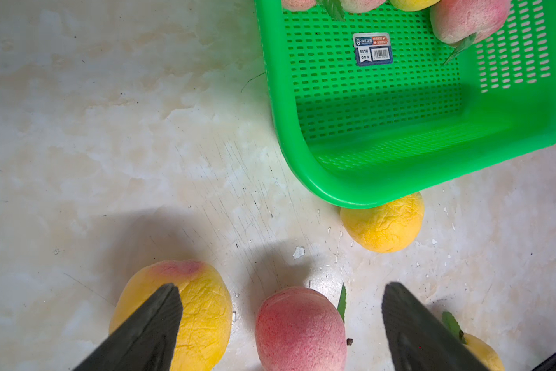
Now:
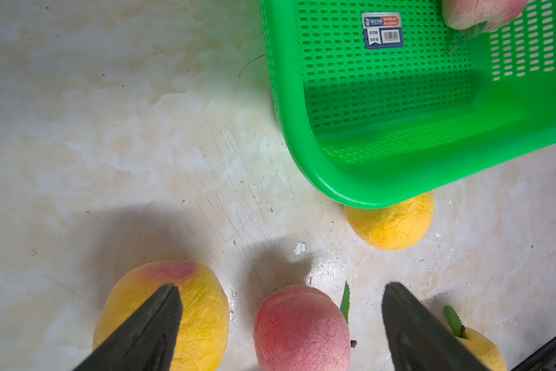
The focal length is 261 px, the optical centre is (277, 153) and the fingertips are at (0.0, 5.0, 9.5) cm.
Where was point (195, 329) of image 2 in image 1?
[201, 319]
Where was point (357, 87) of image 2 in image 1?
[350, 101]
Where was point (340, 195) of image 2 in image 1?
[330, 196]
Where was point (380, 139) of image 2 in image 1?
[372, 148]
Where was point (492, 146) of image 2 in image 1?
[476, 153]
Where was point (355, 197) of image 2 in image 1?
[344, 198]
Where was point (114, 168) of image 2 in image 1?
[128, 176]
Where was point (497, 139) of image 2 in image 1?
[481, 146]
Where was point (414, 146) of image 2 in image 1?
[403, 154]
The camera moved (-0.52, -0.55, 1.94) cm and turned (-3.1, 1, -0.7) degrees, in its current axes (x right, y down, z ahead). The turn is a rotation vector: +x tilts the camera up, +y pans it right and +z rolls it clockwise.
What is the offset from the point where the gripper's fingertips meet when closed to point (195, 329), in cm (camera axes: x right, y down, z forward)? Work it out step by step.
Match in image 1: (201, 319)
Lens distortion: small
Without the rotation = (201, 319) rotated by (3.1, -1, 0.7) degrees = (197, 300)
Parallax in y = 300 − 329 = -29 px
Pixels from centre = 300 − 153 = 147 px
Depth = (focal length × move down − pixels from centre × move ahead) / parallax = (261 × (-0.55) − 147 × 1.94) / (-29) = (-143.55 − 285.18) / (-29) = -428.73 / (-29) = 14.8 cm
Right of the camera ≈ -4.6 cm
Down from the camera ≈ 9.4 cm
From the fingertips = (right, down, depth) − fingertips = (-4.6, 9.4, 14.8) − (0.0, 5.0, 9.5) = (-4.6, 4.4, 5.3) cm
Between the fingers? no
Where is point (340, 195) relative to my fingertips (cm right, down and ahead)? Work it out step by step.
Match in image 1: (330, 196)
Lens distortion: small, but non-square pixels can throw off triangulation
Depth by eye ≈ 14.6 cm
Right of the camera ≈ 3.5 cm
Down from the camera ≈ 2.2 cm
From the fingertips = (right, down, depth) − fingertips = (3.5, 2.2, 14.6) − (0.0, 5.0, 9.5) = (3.5, -2.8, 5.1) cm
Between the fingers? no
